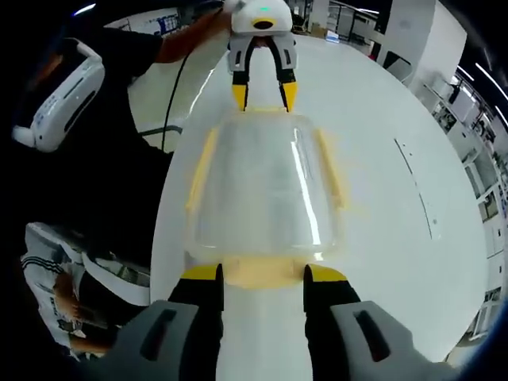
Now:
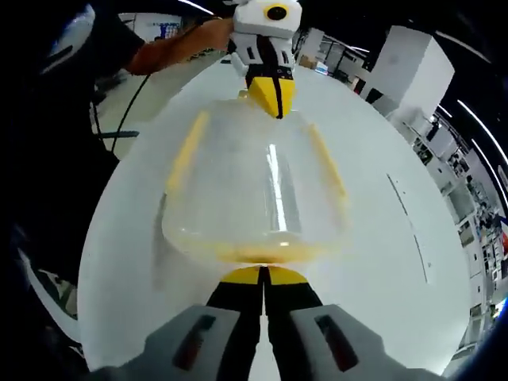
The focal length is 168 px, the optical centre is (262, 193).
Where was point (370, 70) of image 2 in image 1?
[383, 32]
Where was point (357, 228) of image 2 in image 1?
[360, 182]
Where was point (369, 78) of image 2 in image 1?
[384, 40]
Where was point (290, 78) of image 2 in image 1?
[293, 80]
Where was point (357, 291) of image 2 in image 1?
[359, 229]
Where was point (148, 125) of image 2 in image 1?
[191, 120]
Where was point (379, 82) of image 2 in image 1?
[394, 45]
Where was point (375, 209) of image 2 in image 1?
[378, 168]
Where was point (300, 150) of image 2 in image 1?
[314, 125]
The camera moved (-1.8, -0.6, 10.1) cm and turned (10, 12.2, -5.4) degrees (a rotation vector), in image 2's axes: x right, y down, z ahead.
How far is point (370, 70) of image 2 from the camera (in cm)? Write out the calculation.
Same point in image 1: (383, 32)
Lens distortion: too large to triangulate
Estimated depth ≈ 213.9 cm
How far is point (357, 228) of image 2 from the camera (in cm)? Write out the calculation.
Same point in image 1: (360, 182)
Lens distortion: too large to triangulate
Estimated depth ≈ 22.2 cm
